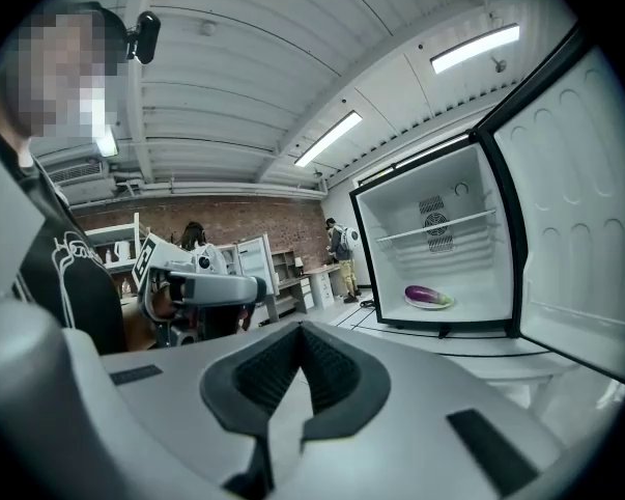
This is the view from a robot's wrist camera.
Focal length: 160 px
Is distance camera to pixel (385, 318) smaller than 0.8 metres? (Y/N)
Y
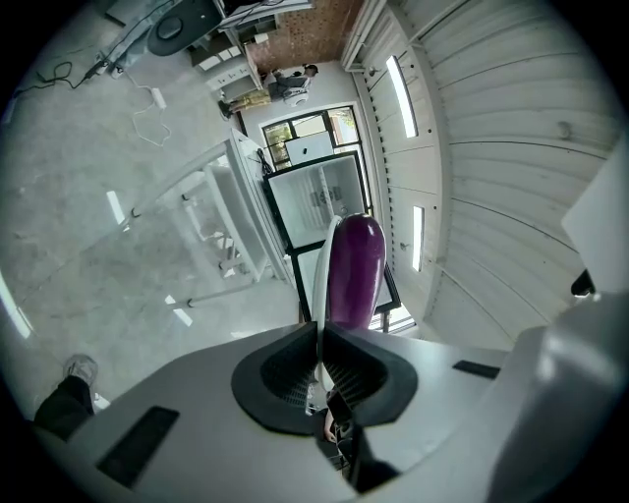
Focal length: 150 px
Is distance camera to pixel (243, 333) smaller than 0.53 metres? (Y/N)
N
